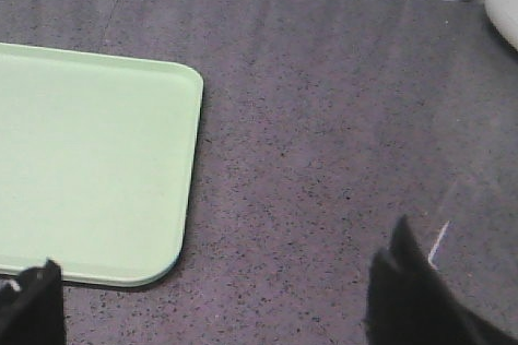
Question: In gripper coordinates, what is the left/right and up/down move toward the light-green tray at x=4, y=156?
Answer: Move 15.8cm to the left and 7.9cm down.

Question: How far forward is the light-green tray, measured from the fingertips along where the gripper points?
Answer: 29.6cm from the fingertips.

